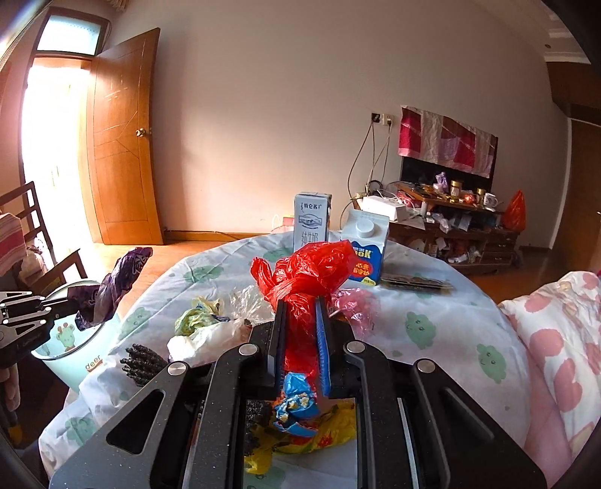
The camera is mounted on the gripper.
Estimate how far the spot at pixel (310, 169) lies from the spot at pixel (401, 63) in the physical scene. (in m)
1.150 metres
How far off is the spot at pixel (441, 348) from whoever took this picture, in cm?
23.3 centimetres
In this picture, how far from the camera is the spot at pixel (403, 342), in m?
0.253 metres
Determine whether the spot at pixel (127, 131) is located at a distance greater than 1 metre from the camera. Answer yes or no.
yes
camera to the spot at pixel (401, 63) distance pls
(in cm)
121.1 centimetres
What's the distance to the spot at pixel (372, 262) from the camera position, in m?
0.359 metres
